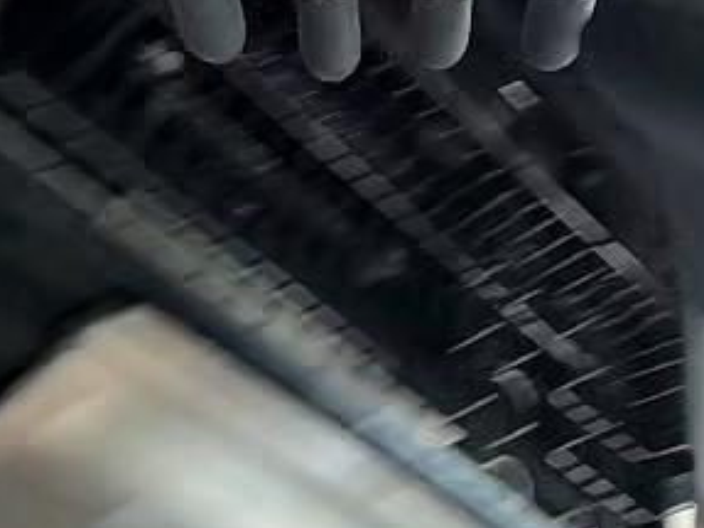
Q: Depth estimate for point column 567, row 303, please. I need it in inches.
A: Approx. 19.1 in
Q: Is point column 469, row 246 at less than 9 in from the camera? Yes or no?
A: No
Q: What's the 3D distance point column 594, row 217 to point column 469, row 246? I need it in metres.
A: Approx. 0.080 m
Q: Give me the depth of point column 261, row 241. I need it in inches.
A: Approx. 19.0 in
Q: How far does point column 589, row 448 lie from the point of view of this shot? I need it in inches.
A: Approx. 20.2 in
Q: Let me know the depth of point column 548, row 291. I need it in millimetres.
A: Approx. 482 mm
